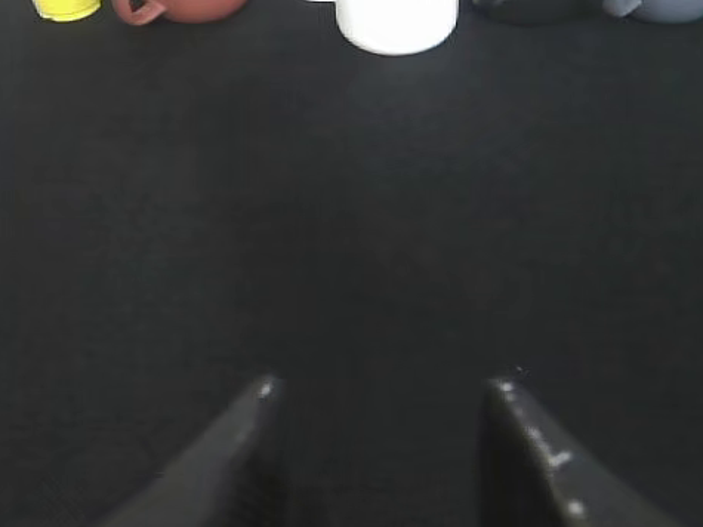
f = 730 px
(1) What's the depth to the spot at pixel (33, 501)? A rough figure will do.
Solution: about 31 cm
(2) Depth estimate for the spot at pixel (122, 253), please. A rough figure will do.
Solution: about 40 cm
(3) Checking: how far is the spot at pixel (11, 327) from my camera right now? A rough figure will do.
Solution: about 37 cm
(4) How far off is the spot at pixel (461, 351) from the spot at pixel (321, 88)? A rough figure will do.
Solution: about 23 cm
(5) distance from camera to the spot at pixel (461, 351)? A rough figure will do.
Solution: about 35 cm
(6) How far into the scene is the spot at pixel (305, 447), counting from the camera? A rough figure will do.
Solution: about 32 cm
